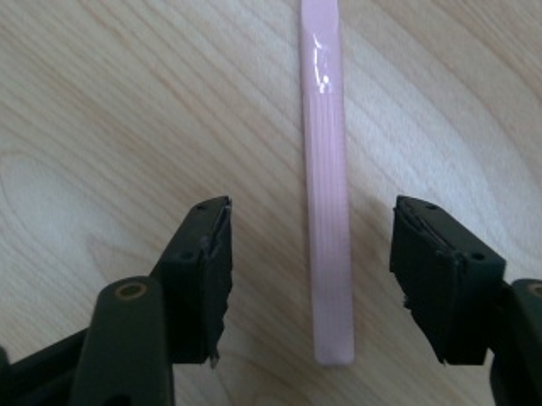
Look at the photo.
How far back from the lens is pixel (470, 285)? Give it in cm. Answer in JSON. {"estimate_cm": 6.8}
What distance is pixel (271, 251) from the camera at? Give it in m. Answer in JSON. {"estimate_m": 0.121}
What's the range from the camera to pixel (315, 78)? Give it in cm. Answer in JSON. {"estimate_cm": 11.3}
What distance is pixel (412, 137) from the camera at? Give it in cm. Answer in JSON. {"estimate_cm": 11.6}
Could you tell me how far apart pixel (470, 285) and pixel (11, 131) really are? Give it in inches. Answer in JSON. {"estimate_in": 5.6}
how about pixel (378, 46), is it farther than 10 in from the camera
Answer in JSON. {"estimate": false}
